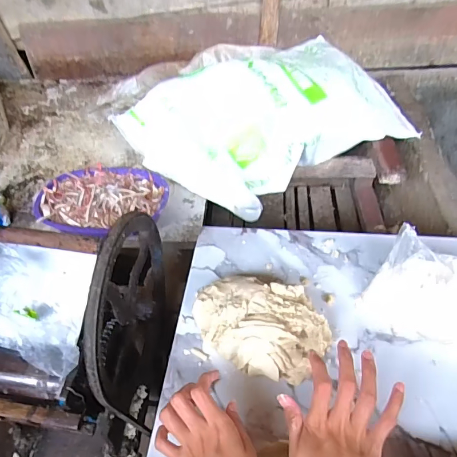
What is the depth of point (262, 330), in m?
0.459
